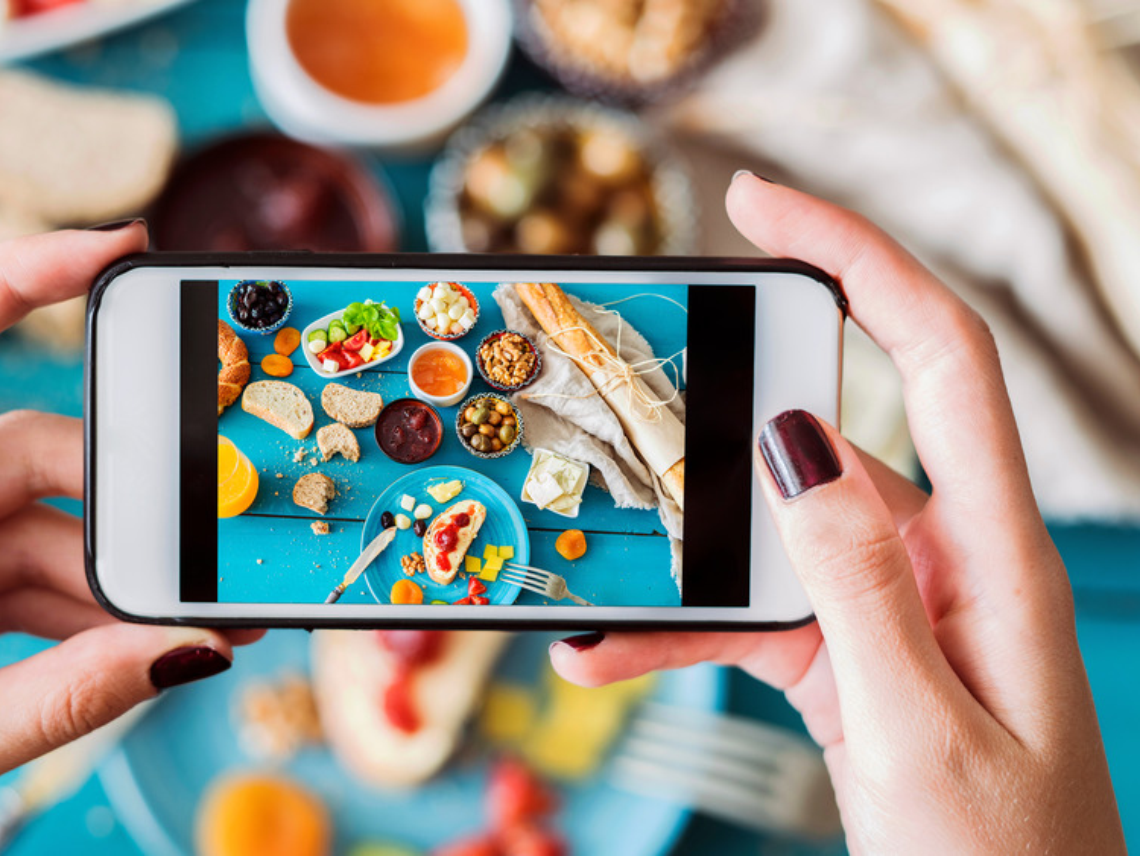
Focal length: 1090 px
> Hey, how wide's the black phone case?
~73 mm
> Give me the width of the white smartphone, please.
~73 mm
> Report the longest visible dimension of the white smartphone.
~149 mm
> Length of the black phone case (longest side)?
~151 mm
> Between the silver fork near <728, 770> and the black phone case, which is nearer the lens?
The black phone case
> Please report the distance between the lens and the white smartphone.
~221 mm
